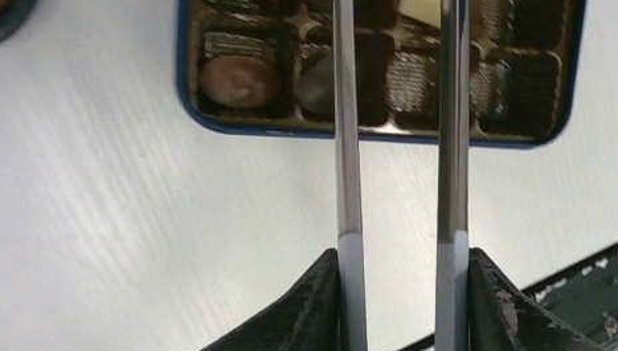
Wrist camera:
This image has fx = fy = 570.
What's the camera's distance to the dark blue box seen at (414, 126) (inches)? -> 10.4 in.
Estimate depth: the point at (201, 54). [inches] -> Looks like 10.6 in.
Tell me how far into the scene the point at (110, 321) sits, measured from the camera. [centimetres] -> 30.8 cm from the camera.
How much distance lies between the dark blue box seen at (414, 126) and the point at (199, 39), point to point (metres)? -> Best guess: 0.100 m.
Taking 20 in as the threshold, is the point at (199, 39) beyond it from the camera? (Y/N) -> N
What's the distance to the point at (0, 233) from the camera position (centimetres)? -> 29.4 cm or so.
